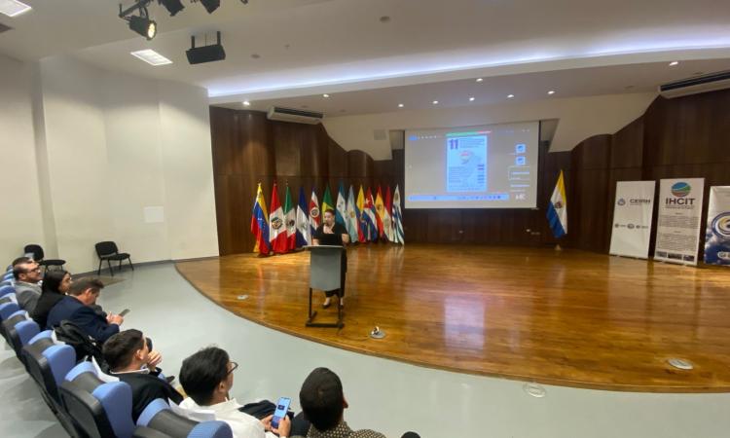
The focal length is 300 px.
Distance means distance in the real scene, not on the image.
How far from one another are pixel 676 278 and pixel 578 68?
13.0 ft

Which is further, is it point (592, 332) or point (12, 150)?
point (12, 150)

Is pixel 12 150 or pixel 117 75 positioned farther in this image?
pixel 117 75

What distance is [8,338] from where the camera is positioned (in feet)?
7.21

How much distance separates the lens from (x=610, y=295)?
423cm

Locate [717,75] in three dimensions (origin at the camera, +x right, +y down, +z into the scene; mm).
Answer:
(6561, -2670, 5500)

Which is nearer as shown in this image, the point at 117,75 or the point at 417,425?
the point at 417,425

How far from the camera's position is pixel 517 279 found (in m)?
5.08

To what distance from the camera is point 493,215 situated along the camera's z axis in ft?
27.5

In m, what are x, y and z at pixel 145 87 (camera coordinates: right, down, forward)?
(-4.71, -2.83, 6.35)

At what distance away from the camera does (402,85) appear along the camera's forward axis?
5.97 m

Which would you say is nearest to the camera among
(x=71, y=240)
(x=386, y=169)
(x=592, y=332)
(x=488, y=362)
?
(x=488, y=362)

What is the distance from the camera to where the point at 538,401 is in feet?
7.23

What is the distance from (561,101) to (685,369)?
6465mm

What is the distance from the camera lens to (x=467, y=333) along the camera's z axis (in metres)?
3.19

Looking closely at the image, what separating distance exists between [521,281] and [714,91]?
5726 millimetres

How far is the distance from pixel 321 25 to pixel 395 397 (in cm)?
486

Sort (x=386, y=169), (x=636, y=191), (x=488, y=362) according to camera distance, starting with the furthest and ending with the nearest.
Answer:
(x=386, y=169) > (x=636, y=191) > (x=488, y=362)

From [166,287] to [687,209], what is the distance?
9917 millimetres

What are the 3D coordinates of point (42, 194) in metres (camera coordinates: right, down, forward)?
(-5.62, -0.43, 5.16)

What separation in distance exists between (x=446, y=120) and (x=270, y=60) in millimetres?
4678

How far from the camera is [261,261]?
6.80 metres

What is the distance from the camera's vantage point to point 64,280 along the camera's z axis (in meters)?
2.50
